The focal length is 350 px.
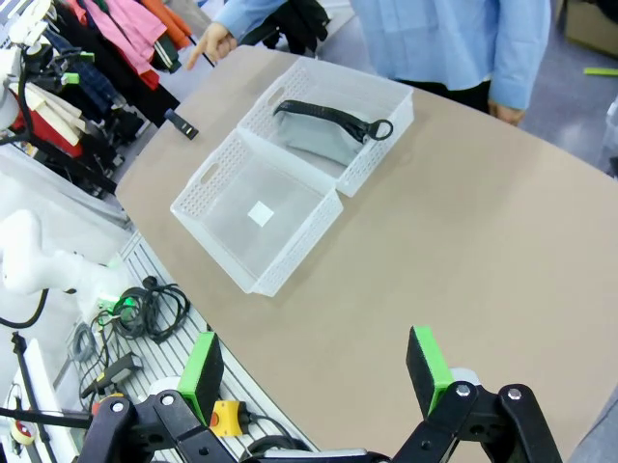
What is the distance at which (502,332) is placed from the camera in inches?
16.07

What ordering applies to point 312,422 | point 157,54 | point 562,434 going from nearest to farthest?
point 562,434, point 312,422, point 157,54

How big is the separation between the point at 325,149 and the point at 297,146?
2.93 inches

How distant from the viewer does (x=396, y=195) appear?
555 millimetres

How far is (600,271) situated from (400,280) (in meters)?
0.305

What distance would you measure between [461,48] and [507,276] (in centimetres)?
39.2

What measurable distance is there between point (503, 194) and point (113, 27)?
1881 mm

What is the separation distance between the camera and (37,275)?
0.661m

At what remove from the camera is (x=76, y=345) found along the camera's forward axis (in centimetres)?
93.8

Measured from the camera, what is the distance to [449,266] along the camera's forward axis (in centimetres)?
47.6

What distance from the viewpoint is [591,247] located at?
0.388 metres

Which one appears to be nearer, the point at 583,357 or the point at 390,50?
the point at 583,357

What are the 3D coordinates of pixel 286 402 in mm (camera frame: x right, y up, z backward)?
(-35, -251, -495)

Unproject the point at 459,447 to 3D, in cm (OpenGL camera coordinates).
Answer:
(19.6, -27.4, -37.3)

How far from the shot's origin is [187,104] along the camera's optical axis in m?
0.950

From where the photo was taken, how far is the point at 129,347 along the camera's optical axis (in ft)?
2.822

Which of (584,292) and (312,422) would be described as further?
(312,422)

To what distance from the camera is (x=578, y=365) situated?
13.47 inches

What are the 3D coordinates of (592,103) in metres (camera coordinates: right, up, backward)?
(1.460, 0.695, -1.286)

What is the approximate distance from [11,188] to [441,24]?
1872 mm

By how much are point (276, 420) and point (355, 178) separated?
0.475 meters

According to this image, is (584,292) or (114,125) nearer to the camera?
(584,292)

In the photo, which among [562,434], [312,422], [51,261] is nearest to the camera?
[562,434]
